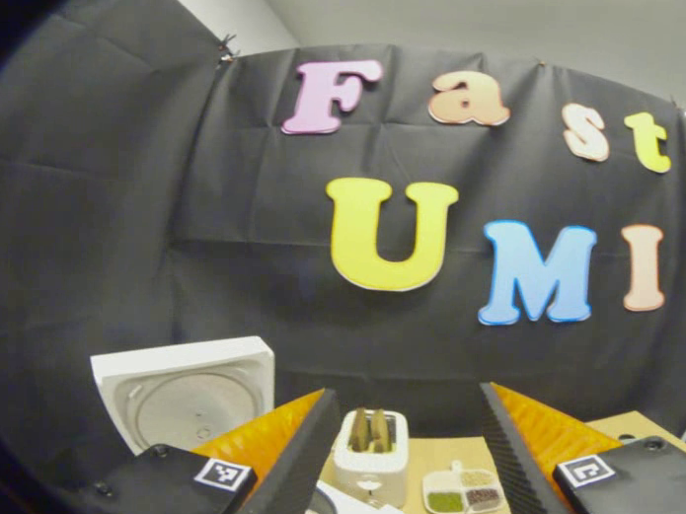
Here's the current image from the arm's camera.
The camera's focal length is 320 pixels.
Prompt: Estimate how far from the lens the surface at (613, 233) is. I need it in cm.
Response: around 69.0 centimeters

Prompt: Is it the surface at (642, 121) or the surface at (414, 20) that's closer to the camera?
Response: the surface at (642, 121)

Prompt: Now find how far the surface at (414, 20) is from the surface at (277, 354). I need it in cm.
Response: around 259.0 centimeters

